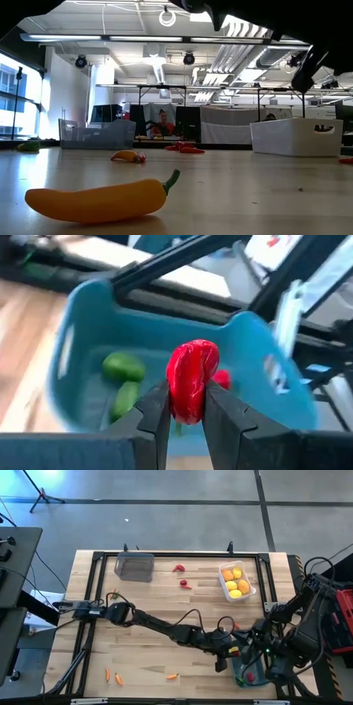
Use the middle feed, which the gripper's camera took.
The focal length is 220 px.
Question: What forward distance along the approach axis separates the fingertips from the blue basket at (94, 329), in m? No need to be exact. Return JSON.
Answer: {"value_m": 0.12}

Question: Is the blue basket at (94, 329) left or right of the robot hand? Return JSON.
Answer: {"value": "left"}

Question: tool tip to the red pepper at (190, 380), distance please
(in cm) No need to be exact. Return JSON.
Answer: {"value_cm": 2}

